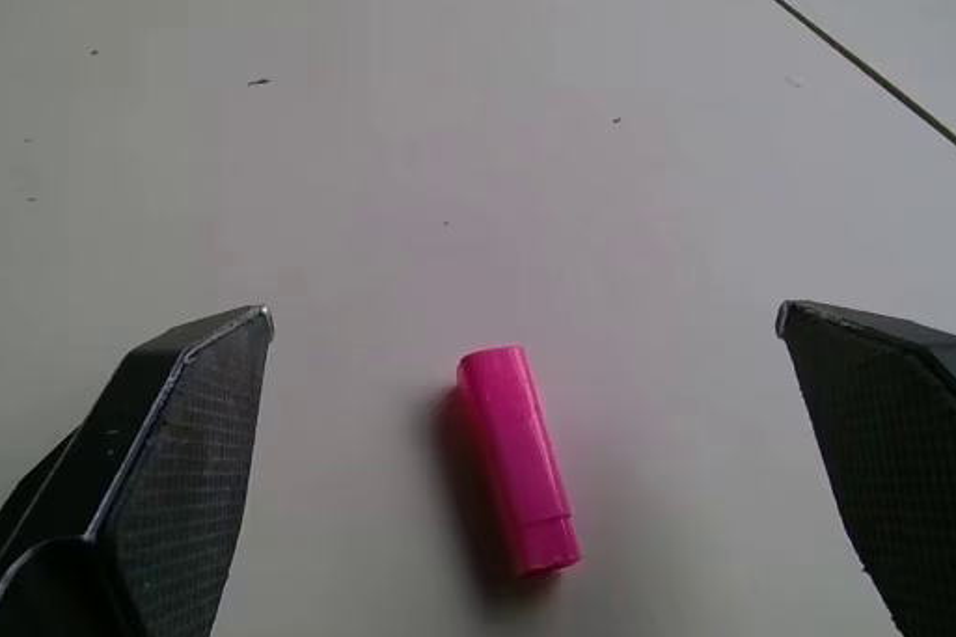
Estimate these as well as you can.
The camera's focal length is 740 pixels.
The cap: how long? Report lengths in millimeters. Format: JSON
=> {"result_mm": 36}
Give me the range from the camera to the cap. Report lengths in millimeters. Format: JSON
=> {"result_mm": 113}
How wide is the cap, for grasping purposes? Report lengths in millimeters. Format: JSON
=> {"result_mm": 12}
